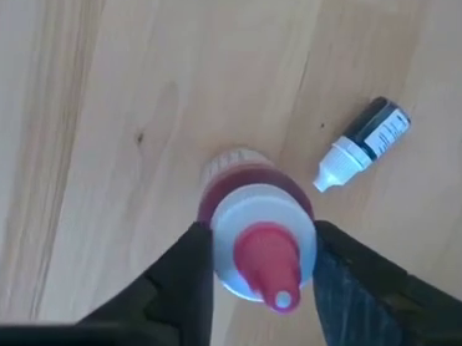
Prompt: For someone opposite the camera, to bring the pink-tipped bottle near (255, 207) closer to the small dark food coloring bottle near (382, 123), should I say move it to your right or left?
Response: left

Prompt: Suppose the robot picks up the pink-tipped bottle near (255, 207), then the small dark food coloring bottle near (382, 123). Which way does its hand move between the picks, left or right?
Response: right

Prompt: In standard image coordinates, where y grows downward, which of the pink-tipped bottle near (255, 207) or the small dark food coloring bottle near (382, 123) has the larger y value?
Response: the pink-tipped bottle

